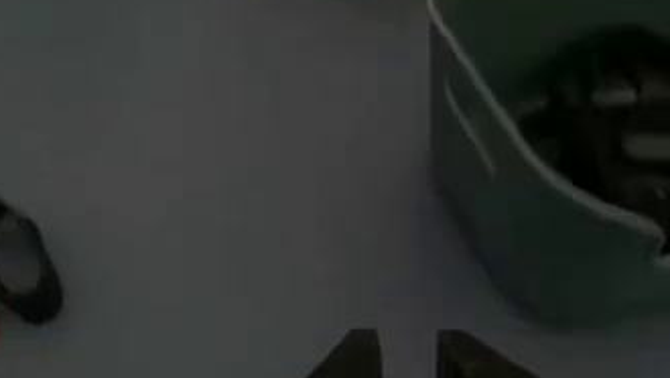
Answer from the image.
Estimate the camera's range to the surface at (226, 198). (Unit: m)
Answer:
Approximately 0.286 metres.
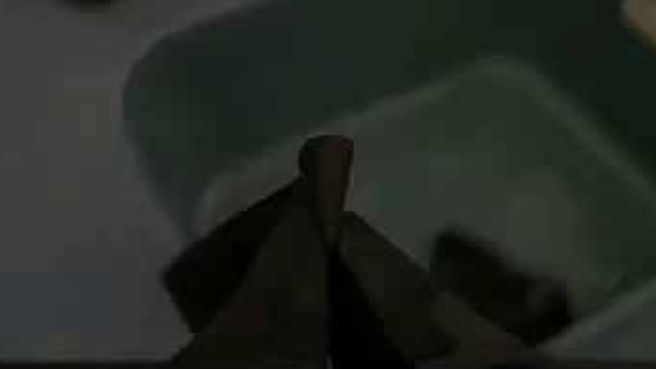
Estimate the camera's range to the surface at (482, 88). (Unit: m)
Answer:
Approximately 0.294 metres.
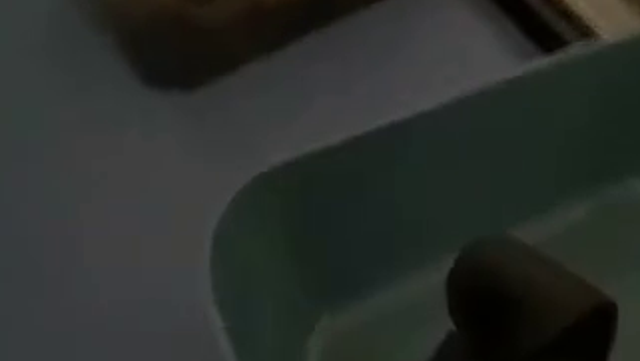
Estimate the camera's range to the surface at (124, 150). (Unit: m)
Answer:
Approximately 0.303 metres.
